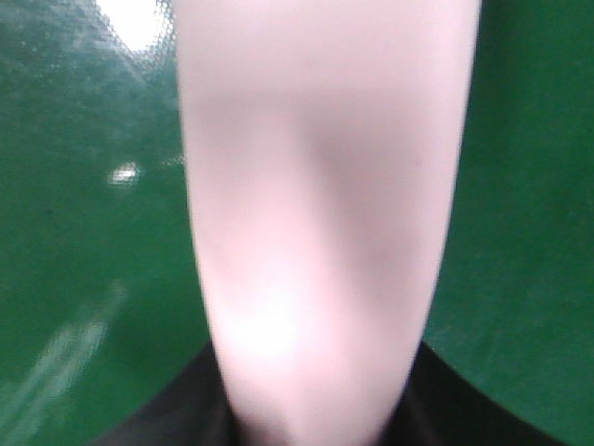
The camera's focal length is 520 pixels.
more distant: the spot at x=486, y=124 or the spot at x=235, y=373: The spot at x=486, y=124.
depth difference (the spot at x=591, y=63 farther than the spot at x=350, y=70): 5.3cm.
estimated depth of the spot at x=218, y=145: 7.7cm.
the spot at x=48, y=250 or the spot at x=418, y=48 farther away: The spot at x=48, y=250.
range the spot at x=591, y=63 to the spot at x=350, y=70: 8.4cm.
